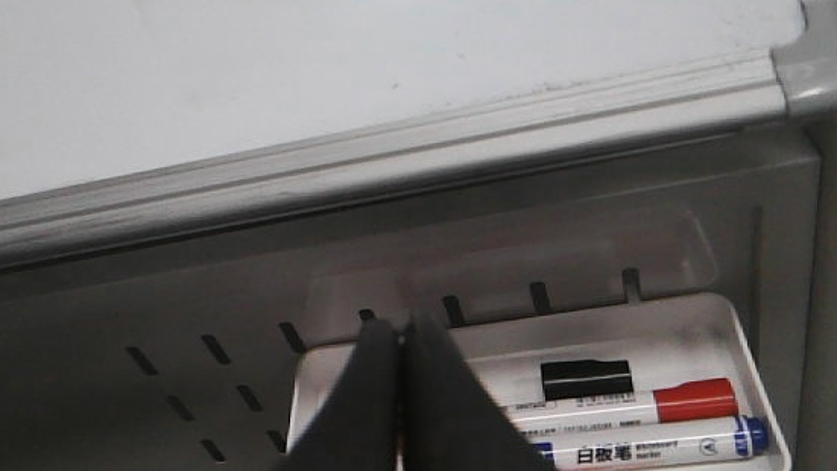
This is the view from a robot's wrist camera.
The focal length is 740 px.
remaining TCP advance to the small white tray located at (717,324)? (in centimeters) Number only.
18.1
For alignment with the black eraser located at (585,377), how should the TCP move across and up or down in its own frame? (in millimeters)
right 82 and down 130
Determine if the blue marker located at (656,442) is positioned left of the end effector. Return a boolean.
false
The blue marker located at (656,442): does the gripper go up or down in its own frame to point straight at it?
down
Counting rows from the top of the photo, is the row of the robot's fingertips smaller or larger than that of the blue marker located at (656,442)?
smaller
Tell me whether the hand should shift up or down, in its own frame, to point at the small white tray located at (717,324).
down
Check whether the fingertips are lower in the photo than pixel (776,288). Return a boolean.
true
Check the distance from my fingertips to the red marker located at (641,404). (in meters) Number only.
0.228
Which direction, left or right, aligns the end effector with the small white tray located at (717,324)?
right
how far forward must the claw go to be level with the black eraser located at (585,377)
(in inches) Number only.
6.9
